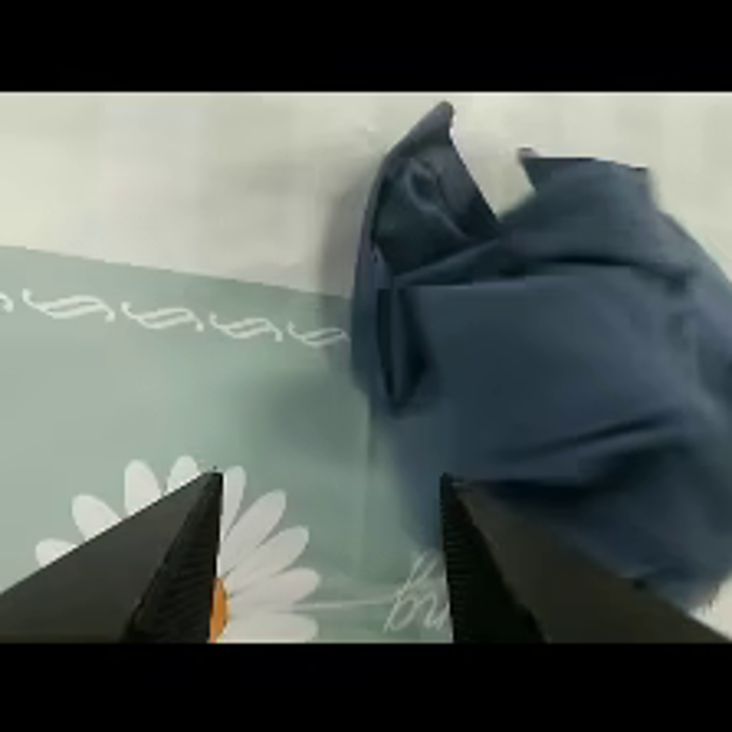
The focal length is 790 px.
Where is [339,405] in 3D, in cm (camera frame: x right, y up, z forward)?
(-1.1, -1.7, 33.4)

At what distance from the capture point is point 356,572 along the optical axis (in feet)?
1.094

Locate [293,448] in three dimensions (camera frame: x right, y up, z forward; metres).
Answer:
(-0.030, -0.034, 0.322)

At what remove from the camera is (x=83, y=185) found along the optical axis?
0.928ft

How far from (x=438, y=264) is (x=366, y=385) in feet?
0.209

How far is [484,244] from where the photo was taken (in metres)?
0.353

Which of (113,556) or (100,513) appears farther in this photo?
(100,513)

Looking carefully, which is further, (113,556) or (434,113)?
(434,113)

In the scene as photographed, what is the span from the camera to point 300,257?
32.8 cm

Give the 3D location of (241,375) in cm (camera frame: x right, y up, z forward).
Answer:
(-4.9, -0.4, 31.1)

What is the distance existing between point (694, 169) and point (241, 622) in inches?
14.19

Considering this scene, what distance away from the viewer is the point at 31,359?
0.270 meters

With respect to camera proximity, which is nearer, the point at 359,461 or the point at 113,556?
the point at 113,556

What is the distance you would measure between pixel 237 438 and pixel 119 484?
49 mm

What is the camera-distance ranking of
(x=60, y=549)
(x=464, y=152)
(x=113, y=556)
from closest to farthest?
(x=113, y=556)
(x=60, y=549)
(x=464, y=152)

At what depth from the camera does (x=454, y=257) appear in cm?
35.4

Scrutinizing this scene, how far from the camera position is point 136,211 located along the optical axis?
0.960ft

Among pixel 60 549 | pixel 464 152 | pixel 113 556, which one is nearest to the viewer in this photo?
pixel 113 556

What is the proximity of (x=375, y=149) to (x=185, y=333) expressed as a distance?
0.399 ft

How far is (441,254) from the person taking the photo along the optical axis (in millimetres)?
357

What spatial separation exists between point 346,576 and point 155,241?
0.157m

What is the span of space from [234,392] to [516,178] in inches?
7.19

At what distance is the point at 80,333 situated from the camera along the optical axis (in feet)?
0.917
